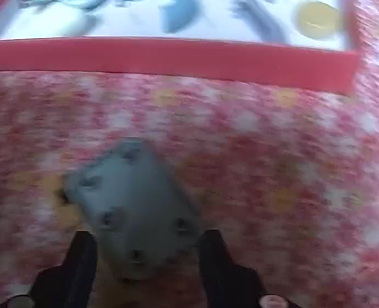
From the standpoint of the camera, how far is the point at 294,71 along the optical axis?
172 mm

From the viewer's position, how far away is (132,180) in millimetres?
159

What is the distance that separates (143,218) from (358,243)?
0.10m

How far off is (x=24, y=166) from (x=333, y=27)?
20.7 centimetres

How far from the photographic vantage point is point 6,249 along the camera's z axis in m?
0.15

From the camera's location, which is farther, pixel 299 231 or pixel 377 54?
pixel 377 54

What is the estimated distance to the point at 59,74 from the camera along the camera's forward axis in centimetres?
21.4

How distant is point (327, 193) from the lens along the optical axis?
5.87 inches

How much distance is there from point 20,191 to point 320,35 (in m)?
0.20

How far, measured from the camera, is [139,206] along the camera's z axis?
5.98 inches

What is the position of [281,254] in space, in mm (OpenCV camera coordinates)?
(40, 43, 138)

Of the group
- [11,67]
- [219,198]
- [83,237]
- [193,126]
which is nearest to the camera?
[83,237]

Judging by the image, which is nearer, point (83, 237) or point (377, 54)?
point (83, 237)

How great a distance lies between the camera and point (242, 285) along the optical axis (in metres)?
0.08

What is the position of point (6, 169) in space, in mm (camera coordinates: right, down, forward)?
(-106, 9, 177)

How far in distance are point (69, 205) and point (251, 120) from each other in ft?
0.34

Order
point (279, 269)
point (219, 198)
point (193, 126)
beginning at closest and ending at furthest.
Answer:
point (279, 269), point (219, 198), point (193, 126)

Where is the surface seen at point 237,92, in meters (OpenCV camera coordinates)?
(0.028, -0.034, 0.187)

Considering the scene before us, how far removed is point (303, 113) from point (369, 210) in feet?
0.20

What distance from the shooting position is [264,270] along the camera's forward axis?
0.14m

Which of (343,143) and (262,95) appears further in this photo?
(262,95)

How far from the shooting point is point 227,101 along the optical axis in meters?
0.18

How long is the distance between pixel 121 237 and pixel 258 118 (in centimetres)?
9.2
